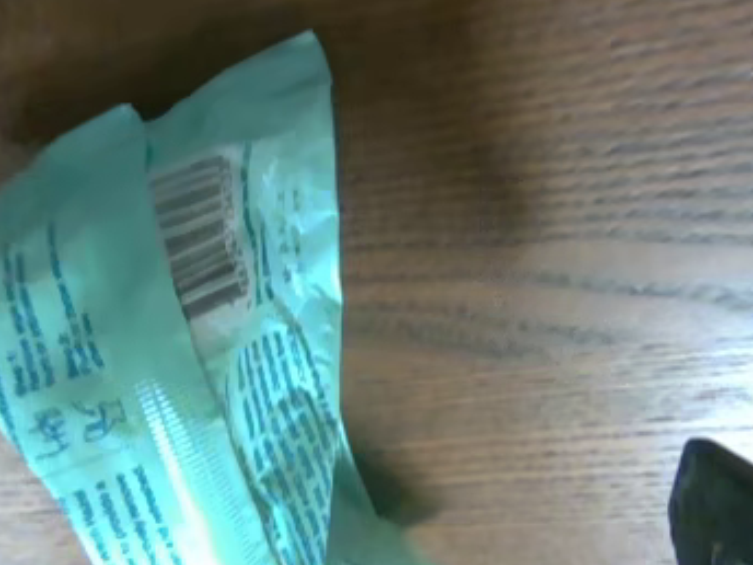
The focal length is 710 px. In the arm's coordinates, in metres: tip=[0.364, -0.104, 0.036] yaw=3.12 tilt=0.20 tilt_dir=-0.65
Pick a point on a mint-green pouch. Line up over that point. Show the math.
Mint-green pouch: at (123, 303)
Where the gripper would land: (364, 322)
Gap right in the picture ~ -0.032 m
Gap up in the picture ~ 0.017 m
Picture right, in the arm's axes = (cos(yaw), sin(yaw)) = (cos(3.12), sin(3.12)) = (-1.000, 0.022)
Picture up, in the arm's axes = (-sin(yaw), cos(yaw)) = (-0.022, -1.000)
Move = gap right * picture right + gap up * picture up = -0.032 * (-1.000, 0.022) + 0.017 * (-0.022, -1.000) = (0.032, -0.018) m
New position = tip + move = (0.364, -0.104) + (0.032, -0.018) = (0.396, -0.122) m
Distance to move = sqrt(0.032**2 + (-0.018)**2) = 0.037 m
Lined up before the move (within 0.02 m)? 0.037 >= 0.02, so no
